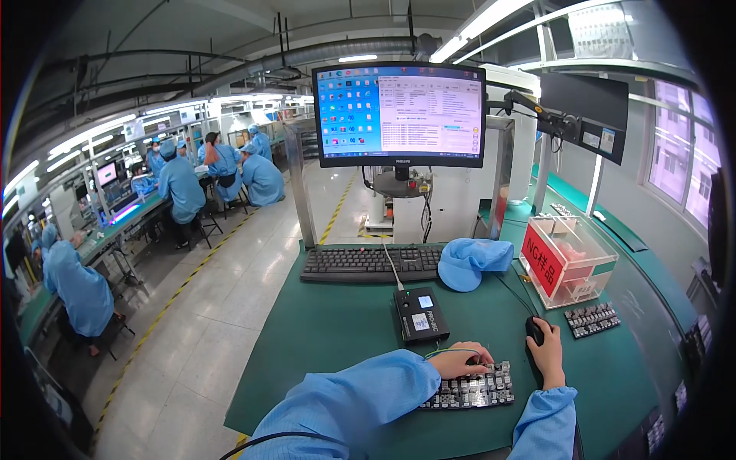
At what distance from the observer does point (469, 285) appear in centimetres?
57.6

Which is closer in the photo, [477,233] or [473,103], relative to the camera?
[473,103]

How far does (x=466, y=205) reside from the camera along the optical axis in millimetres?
1017

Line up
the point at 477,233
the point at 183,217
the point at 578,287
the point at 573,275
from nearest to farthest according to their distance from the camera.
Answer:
the point at 578,287 < the point at 573,275 < the point at 477,233 < the point at 183,217

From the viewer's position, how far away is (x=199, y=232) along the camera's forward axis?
239.8cm

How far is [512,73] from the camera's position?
0.72 m

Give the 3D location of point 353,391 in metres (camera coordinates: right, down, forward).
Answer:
(-0.020, 0.260, 0.312)

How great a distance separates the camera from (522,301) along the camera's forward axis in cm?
50.2

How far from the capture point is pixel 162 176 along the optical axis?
5.219 ft

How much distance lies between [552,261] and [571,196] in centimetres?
108.6

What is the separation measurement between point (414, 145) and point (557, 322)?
60.7 centimetres

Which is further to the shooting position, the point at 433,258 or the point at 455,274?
the point at 433,258

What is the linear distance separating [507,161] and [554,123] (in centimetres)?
27.9

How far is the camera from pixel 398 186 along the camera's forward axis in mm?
609

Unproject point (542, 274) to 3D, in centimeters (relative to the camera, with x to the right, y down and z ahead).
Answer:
(50.9, 13.4, 53.3)

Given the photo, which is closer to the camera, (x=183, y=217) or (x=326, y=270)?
(x=326, y=270)

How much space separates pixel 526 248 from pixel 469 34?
1.30m

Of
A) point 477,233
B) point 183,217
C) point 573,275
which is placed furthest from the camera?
point 183,217

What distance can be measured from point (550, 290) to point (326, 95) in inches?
30.48

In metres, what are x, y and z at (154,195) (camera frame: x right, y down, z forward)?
(-2.113, -0.324, 1.647)

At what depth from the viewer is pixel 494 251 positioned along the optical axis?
1.949 feet

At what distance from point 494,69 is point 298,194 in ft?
3.14

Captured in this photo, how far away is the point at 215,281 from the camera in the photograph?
1.68 m
